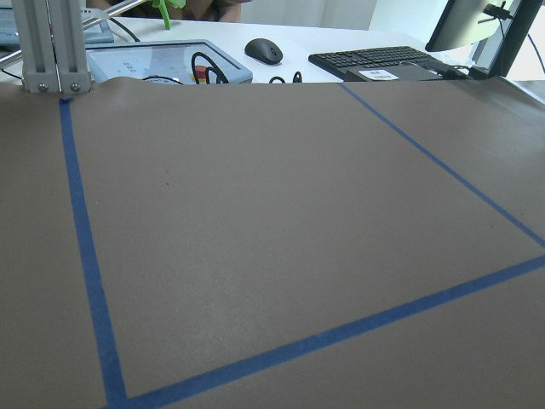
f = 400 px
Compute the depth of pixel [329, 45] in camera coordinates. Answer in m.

~1.097 meters

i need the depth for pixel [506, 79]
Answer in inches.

~31.0 inches

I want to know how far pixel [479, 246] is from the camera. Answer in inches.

~14.3 inches

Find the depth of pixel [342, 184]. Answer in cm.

~40.7 centimeters

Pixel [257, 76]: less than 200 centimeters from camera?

yes

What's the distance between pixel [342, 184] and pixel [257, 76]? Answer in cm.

~51.4 centimeters

